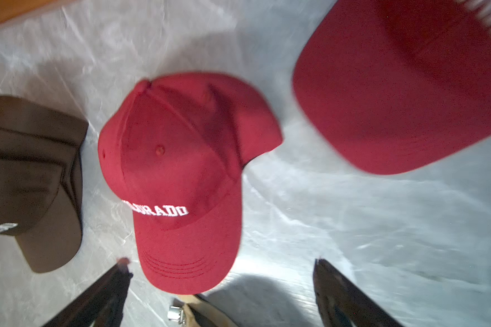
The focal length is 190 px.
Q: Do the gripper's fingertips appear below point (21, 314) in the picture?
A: No
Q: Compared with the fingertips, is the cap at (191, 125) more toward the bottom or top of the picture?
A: Top
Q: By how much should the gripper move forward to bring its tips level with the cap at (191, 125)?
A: 9 cm
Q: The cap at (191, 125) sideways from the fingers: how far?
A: Left by 3 cm
